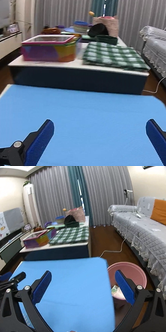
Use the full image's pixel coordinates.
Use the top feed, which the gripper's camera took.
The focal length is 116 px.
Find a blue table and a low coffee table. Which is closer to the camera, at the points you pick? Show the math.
Blue table: pixel (82, 115), depth ~ 34.6 cm
Low coffee table: pixel (79, 70), depth ~ 39.4 cm
Depths: 34.6 < 39.4
Closer: blue table
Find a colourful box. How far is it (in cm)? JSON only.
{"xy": [49, 50], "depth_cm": 38.4}
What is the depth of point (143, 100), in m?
0.438
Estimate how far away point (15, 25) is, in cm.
120.2
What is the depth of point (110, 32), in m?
0.826
